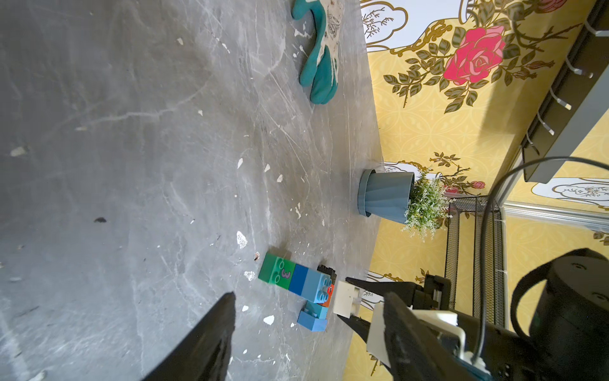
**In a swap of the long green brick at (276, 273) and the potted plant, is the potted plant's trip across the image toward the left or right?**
left

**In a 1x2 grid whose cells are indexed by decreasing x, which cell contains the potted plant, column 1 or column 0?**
column 0

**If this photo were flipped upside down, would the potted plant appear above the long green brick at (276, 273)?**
no

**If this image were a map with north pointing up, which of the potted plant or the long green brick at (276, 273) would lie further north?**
the potted plant

